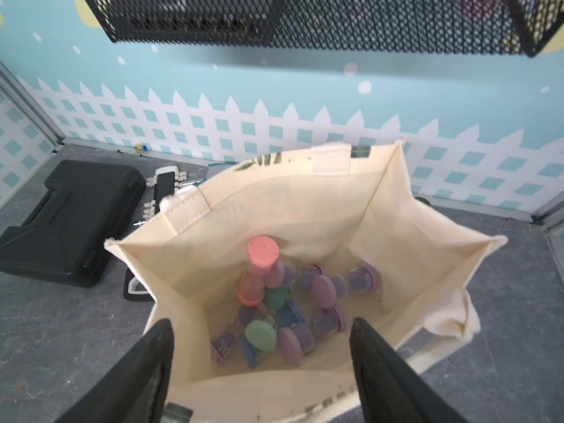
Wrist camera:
Along the gripper's pointing direction, the cream canvas bag located at <409, 252> lies ahead of the fingertips by 5.5 inches.
To center on the cream canvas bag located at <409, 252>, the arm must translate right.
Measured sideways from the fingers, the position of the pink hourglass located at <258, 271> is 0.4 inches left.
For the fingertips to be even with the pink hourglass located at <258, 271>, the arm must advance 7.5 inches.
